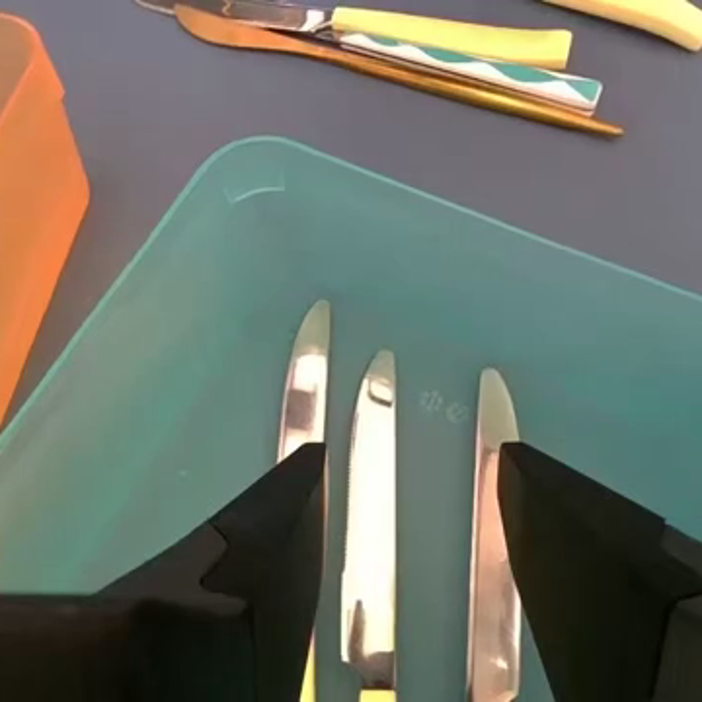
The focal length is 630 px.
### What is the projected distance from the fingertips to the teal-green tray at x=660, y=351 along the approach direction? Measure in inches. No need to be exact. Digits only.
3

### Hey, is the hand aimed at the teal-green tray at x=660, y=351 to within about 2 inches?
no

